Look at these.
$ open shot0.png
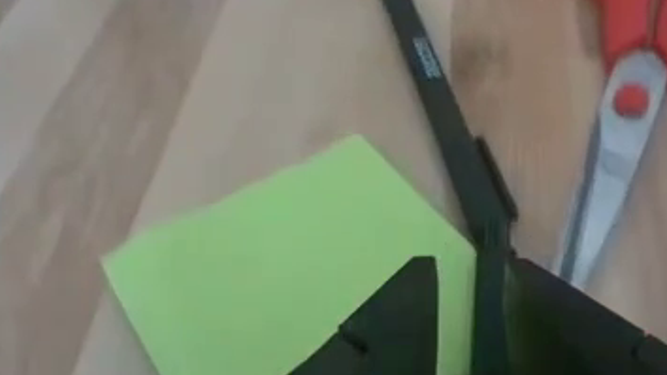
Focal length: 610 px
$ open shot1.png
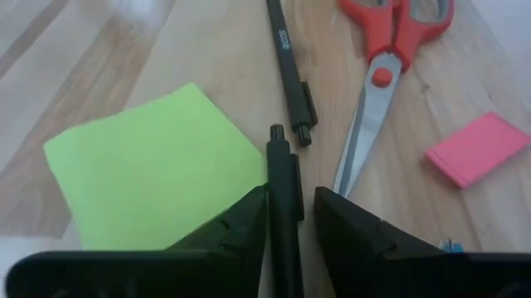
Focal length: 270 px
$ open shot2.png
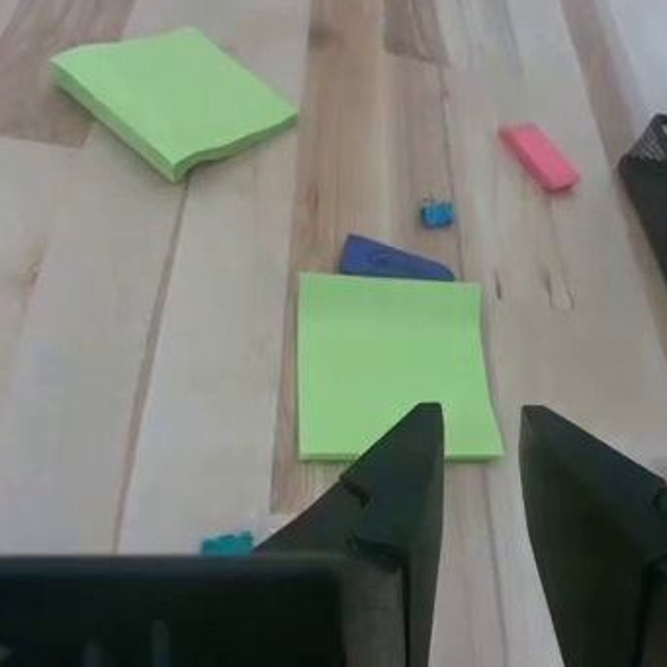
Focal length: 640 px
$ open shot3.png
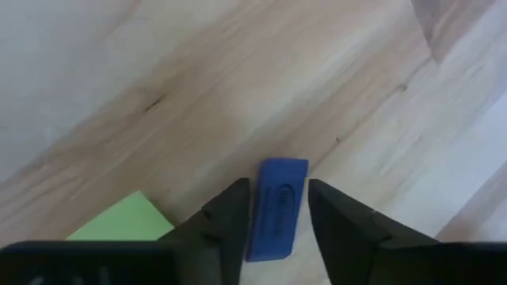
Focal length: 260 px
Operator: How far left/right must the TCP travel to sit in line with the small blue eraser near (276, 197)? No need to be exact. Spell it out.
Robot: two millimetres to the left
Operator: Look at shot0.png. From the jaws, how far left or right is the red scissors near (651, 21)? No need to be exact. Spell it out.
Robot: sixty-five millimetres to the right
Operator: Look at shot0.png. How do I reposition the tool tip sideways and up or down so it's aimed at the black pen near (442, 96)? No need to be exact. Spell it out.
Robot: three millimetres to the left, thirteen millimetres up
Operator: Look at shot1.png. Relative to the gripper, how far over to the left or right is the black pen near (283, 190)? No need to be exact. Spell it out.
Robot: four millimetres to the left
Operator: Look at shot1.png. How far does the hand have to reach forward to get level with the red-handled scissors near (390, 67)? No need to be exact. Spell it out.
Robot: fifty-nine millimetres
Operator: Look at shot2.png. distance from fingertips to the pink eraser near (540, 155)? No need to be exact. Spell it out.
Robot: two hundred fifty-nine millimetres
